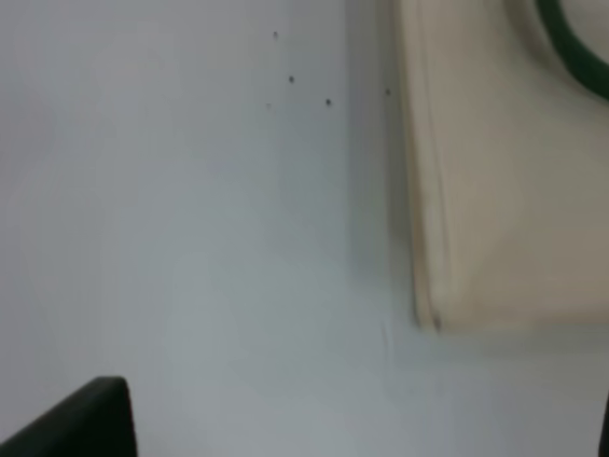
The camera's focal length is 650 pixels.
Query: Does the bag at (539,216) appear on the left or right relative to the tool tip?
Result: Right.
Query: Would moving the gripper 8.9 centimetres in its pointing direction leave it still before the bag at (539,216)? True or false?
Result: True.
